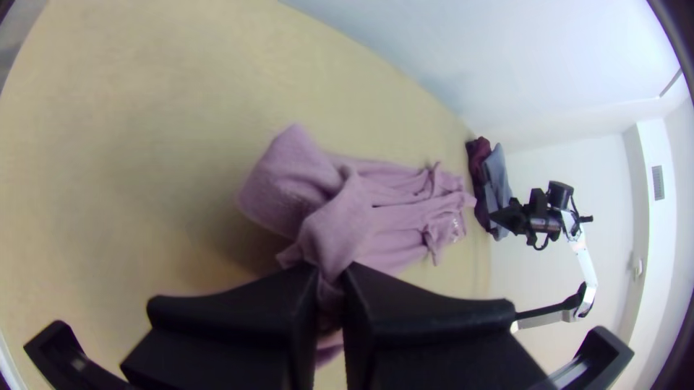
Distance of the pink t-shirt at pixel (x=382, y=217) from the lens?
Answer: 12.9 inches
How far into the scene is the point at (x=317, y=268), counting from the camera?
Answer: 3.6 inches
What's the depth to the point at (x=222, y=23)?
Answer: 7.8 inches
